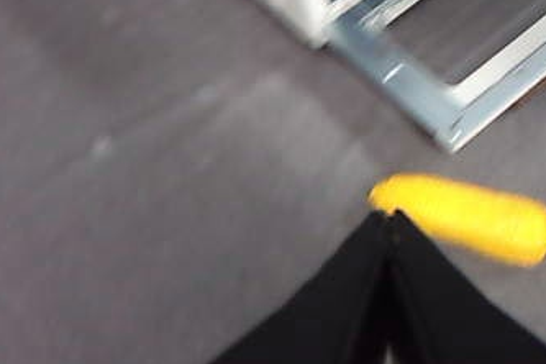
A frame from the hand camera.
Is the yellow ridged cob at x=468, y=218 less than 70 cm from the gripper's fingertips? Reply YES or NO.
YES
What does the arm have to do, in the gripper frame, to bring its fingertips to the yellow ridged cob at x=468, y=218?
5.6 cm to the right; 19.8 cm down; 34.7 cm forward
